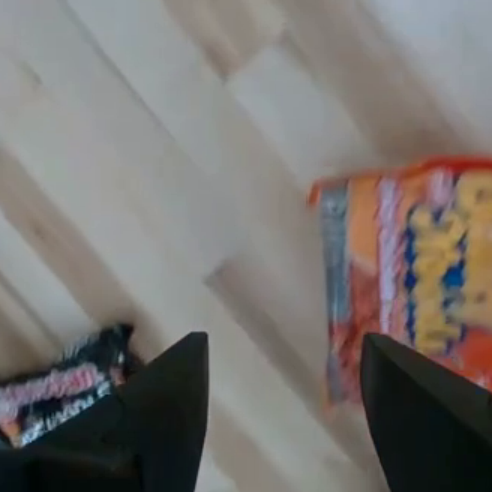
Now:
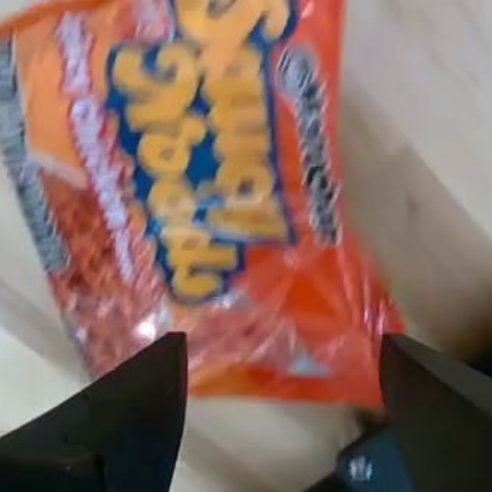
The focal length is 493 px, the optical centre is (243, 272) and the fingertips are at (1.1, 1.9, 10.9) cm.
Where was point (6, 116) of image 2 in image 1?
[335, 229]
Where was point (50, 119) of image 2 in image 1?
[364, 235]
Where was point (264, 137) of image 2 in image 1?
out of view
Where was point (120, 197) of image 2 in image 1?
[394, 285]
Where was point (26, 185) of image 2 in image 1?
[337, 268]
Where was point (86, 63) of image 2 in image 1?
[394, 210]
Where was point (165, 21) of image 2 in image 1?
[448, 196]
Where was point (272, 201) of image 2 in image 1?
out of view
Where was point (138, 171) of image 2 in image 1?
[409, 273]
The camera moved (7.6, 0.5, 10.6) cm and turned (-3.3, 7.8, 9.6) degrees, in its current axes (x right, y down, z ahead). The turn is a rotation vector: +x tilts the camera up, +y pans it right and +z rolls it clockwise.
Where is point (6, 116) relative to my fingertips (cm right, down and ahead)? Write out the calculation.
Same point in image 1: (335, 229)
Lens distortion: small
Without the rotation = (335, 229) rotated by (3.3, -7.8, -9.6) degrees = (257, 192)
Disparity in x = 257 - 6 = 251 px
Pixels from centre = 257 - 243 = 14 px
Depth = (focal length × move right - pixels from centre × move ahead) / disparity = (493 × 7.6 - 14 × 10.6) / 251 = (3746.8 - 148.4) / 251 = 3598.4 / 251 = 14.3 cm
Right of the camera = (x - centre x) × depth / focal length = (6 - 243) × 14.3 / 493 = -6.9 cm
Down from the camera = (y - centre y) × depth / focal length = (116 - 272) × 14.3 / 493 = -4.5 cm
Offset = (right, down, depth) - fingertips = (-6.9, -4.5, 14.3) - (1.1, 1.9, 10.9) = (-8.0, -6.4, 3.4) cm
Would closing now pinch that exact spot? no
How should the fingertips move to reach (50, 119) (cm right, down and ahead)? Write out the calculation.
Same point in image 1: (364, 235)
Lens distortion: small
Without the rotation = (364, 235) rotated by (3.3, -7.8, -9.6) degrees = (286, 194)
Disparity in x = 286 - 50 = 236 px
Pixels from centre = 286 - 243 = 43 px
Depth = (focal length × move right - pixels from centre × move ahead) / disparity = (493 × 7.6 - 43 × 10.6) / 236 = (3746.8 - 455.8) / 236 = 3291 / 236 = 13.9 cm
Right of the camera = (x - centre x) × depth / focal length = (50 - 243) × 13.9 / 493 = -5.4 cm
Down from the camera = (y - centre y) × depth / focal length = (119 - 272) × 13.9 / 493 = -4.3 cm
Offset = (right, down, depth) - fingertips = (-5.4, -4.3, 13.9) - (1.1, 1.9, 10.9) = (-6.5, -6.2, 3.0) cm
Would closing now pinch that exact spot? no
